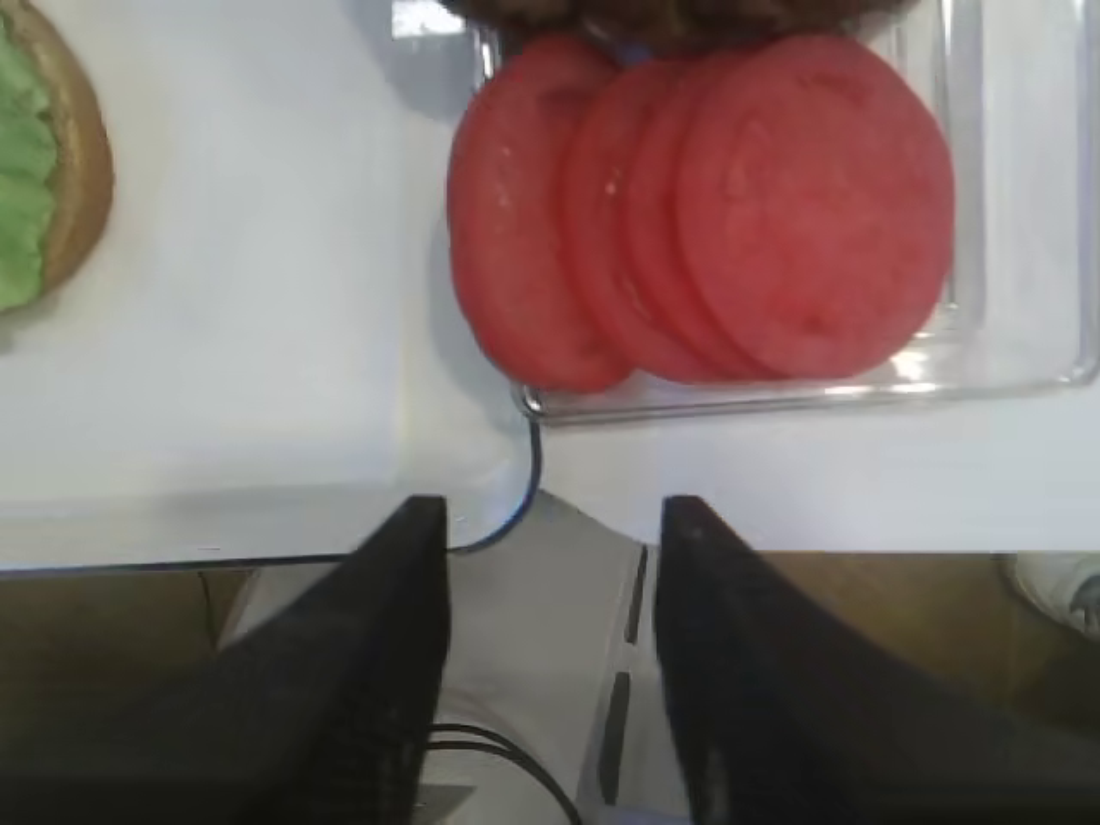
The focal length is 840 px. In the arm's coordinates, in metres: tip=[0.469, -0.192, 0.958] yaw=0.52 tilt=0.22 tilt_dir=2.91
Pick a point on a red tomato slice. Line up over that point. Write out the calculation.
Red tomato slice: at (815, 189)
Spot straight below the gripper: (620, 375)
Offset right in the picture ~ 0.046 m
Offset up in the picture ~ 0.053 m
Picture right, in the arm's axes = (cos(yaw), sin(yaw)) = (cos(0.52), sin(0.52)) = (0.868, 0.497)
Picture up, in the arm's axes = (-sin(yaw), cos(yaw)) = (-0.497, 0.868)
Move = offset right * picture right + offset up * picture up = 0.046 * (0.868, 0.497) + 0.053 * (-0.497, 0.868) = (0.014, 0.069) m
Goal = tip + move = (0.469, -0.192) + (0.014, 0.069) = (0.483, -0.123) m
Length of the move = sqrt(0.014**2 + 0.069**2) = 0.070 m
Lined up before the move (within 0.02 m)? 0.070 >= 0.02, so no
